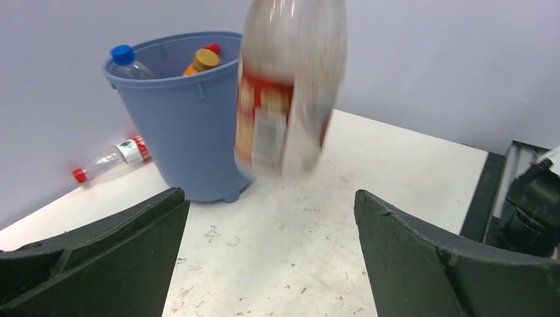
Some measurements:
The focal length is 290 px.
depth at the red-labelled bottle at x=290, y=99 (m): 0.164
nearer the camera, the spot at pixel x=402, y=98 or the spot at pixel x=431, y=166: spot at pixel x=431, y=166
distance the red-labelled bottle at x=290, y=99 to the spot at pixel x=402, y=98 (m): 0.674
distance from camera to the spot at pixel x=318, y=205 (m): 0.548
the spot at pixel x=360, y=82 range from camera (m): 0.793
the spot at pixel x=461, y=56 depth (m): 0.613
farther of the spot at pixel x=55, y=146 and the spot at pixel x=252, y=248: spot at pixel x=55, y=146
